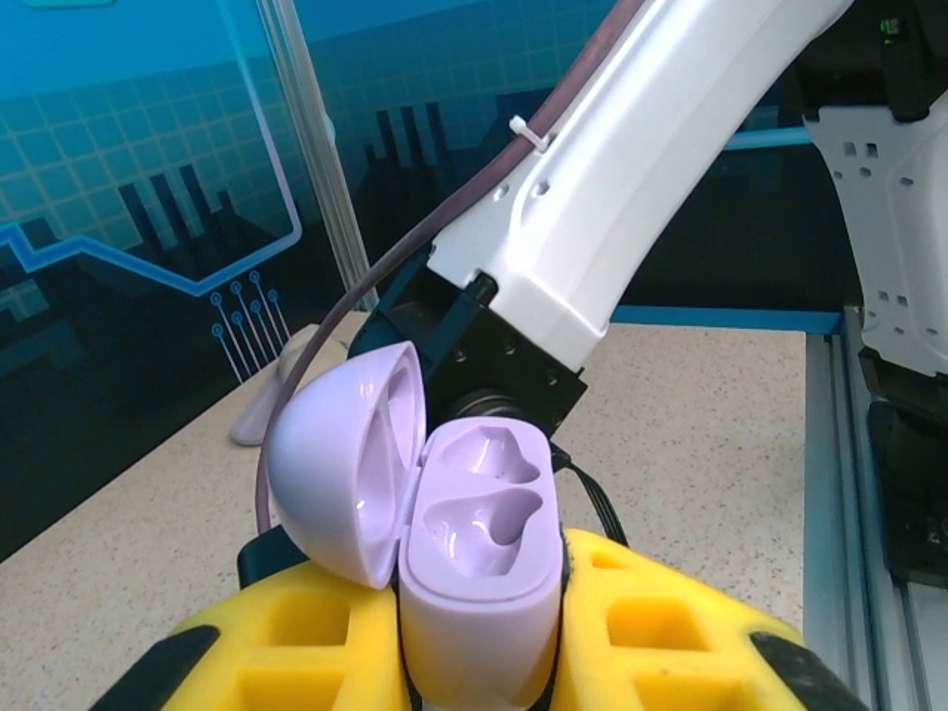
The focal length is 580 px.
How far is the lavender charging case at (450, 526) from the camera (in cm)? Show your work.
Real size: about 4.3 cm
Endpoints: (324, 375), (553, 650)
Size in pixels = sqrt((553 - 324)^2 + (650 - 375)^2) = 358 px
Distance = focal length * real size / size in pixels = 580 * 4.3 / 358 = 7.0 cm
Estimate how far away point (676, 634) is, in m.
0.07
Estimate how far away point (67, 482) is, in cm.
62.9
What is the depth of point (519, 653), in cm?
6.4
